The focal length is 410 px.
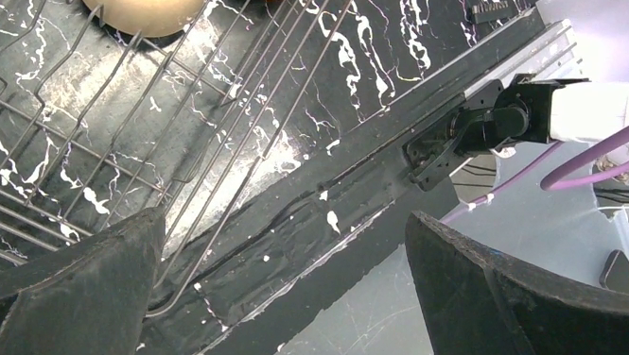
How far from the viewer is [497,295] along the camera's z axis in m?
0.09

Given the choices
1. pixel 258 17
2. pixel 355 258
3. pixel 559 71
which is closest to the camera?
pixel 258 17

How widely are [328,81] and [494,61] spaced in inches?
11.34

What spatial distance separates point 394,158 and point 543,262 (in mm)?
337

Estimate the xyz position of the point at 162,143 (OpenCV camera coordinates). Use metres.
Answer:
(-0.147, -0.033, 0.384)

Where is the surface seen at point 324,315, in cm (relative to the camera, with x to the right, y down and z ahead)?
(1.1, 16.0, 47.6)

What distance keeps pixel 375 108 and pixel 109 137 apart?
0.989 ft

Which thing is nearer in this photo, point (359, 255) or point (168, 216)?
point (168, 216)

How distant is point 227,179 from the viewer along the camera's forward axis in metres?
0.42

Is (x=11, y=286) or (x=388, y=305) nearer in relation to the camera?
(x=11, y=286)

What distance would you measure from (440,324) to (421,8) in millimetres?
496

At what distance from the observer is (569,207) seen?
69.2 centimetres

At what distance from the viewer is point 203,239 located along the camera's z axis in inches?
16.20

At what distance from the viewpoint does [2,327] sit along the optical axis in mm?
63

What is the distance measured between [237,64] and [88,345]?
362 millimetres

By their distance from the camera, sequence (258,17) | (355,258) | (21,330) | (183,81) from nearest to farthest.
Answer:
(21,330), (183,81), (258,17), (355,258)

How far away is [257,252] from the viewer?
0.44m

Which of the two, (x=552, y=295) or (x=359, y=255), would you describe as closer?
(x=552, y=295)

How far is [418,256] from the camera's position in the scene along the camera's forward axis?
13.8 cm

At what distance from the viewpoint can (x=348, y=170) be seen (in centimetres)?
49.0

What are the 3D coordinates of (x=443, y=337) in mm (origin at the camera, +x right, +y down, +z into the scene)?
(36, 45, 117)

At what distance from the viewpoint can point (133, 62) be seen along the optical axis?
14.50 inches

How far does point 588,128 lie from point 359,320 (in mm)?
317
